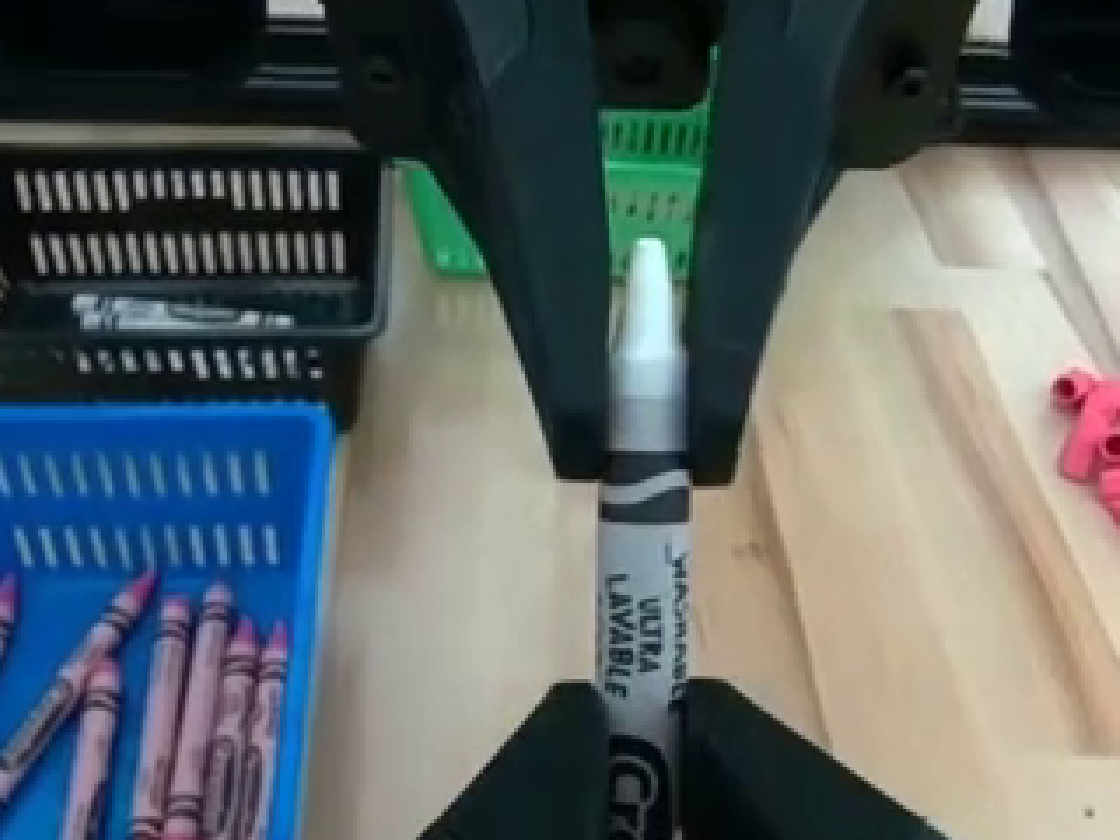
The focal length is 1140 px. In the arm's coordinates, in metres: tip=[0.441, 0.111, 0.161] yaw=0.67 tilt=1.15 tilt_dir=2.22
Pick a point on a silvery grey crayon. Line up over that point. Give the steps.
Silvery grey crayon: at (649, 481)
Going straight down, the gripper lands at: (659, 721)
Offset right in the picture ≈ -0.003 m
Offset up in the picture ≈ 0.010 m
Picture right, in the arm's axes = (cos(yaw), sin(yaw)) = (cos(0.67), sin(0.67)) = (0.784, 0.621)
Picture up, in the arm's axes = (-sin(yaw), cos(yaw)) = (-0.621, 0.784)
Move = offset right × picture right + offset up × picture up = -0.003 × (0.784, 0.621) + 0.010 × (-0.621, 0.784) = (-0.009, 0.006) m
Goal = tip + move = (0.441, 0.111) + (-0.009, 0.006) = (0.432, 0.117) m
Length of the move = √((-0.009)² + 0.006²) = 0.011 m
Already lined up (within 0.02 m)? 0.011 < 0.02, so yes
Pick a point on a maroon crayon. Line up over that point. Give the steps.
Maroon crayon: at (176, 624)
Going straight down, the gripper lands at: (659, 721)
Offset right in the picture ≈ -0.107 m
Offset up in the picture ≈ 0.138 m
Picture right, in the arm's axes = (cos(yaw), sin(yaw)) = (cos(0.67), sin(0.67)) = (0.784, 0.621)
Picture up, in the arm's axes = (-sin(yaw), cos(yaw)) = (-0.621, 0.784)
Move = offset right × picture right + offset up × picture up = -0.107 × (0.784, 0.621) + 0.138 × (-0.621, 0.784) = (-0.170, 0.042) m
Goal = tip + move = (0.441, 0.111) + (-0.170, 0.042) = (0.271, 0.153) m
Length of the move = √((-0.170)² + 0.042²) = 0.175 m
Already lined up (within 0.02 m)? 0.175 ≥ 0.02, so no
